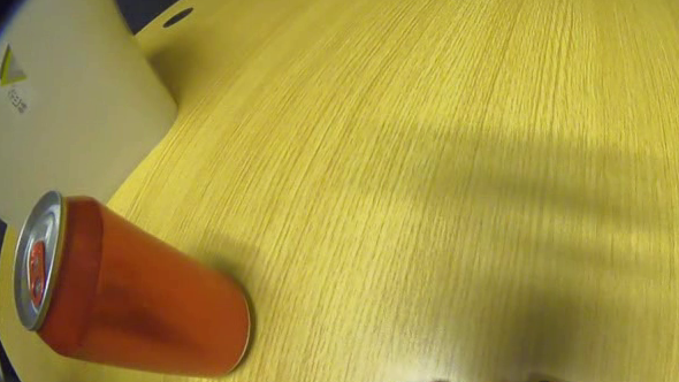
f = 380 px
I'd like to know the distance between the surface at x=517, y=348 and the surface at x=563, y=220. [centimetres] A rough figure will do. 7 centimetres
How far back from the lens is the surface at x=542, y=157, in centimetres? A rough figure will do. 17 centimetres
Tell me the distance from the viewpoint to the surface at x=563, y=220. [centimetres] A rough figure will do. 15 centimetres
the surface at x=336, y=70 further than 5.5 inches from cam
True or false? true
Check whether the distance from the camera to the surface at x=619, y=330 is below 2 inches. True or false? false
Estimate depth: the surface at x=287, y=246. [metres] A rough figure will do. 0.19 metres
